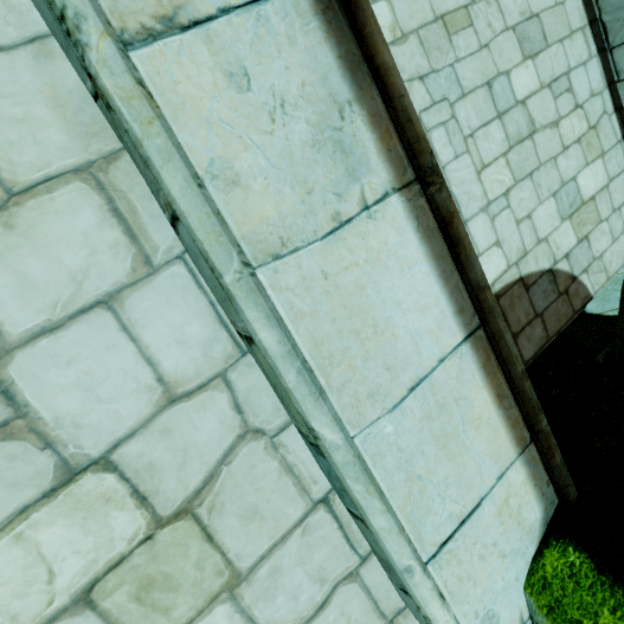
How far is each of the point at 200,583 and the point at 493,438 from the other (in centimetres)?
105

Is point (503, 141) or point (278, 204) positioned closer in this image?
point (278, 204)

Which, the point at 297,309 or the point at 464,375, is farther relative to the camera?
the point at 464,375

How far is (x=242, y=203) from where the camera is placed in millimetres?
867

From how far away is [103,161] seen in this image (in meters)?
1.01

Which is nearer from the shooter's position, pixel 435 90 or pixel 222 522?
pixel 222 522

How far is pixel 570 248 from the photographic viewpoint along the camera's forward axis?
13.9 feet

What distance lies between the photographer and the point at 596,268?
4487 mm

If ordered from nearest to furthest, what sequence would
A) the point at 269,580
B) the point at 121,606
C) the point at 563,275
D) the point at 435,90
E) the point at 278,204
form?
the point at 278,204
the point at 121,606
the point at 269,580
the point at 435,90
the point at 563,275

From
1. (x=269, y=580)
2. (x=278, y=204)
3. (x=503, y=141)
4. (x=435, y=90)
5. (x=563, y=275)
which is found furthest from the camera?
(x=563, y=275)

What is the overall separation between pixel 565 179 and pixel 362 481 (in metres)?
4.43

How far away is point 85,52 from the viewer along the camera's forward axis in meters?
0.68

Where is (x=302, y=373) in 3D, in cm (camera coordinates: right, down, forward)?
(-3, 15, 94)

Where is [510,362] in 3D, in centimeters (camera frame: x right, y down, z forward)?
(64, 16, 128)

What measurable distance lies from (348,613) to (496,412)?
96cm

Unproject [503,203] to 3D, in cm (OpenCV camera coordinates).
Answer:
(186, -108, 374)

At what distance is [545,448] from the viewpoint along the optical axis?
4.57 ft

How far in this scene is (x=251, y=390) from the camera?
128 centimetres

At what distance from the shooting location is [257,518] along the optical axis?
51.8 inches

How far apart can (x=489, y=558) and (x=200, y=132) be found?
156 centimetres

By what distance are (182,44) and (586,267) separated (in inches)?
195

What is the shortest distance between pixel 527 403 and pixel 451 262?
561mm

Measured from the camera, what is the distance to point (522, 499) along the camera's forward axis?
1.40 metres
